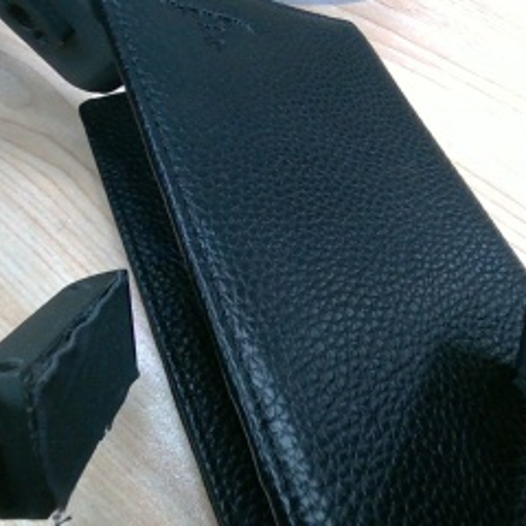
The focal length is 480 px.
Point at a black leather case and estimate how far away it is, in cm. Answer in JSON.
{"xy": [327, 270], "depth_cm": 9.0}
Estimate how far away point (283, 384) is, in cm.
7.6
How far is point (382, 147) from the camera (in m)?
0.115
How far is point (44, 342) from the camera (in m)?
0.064
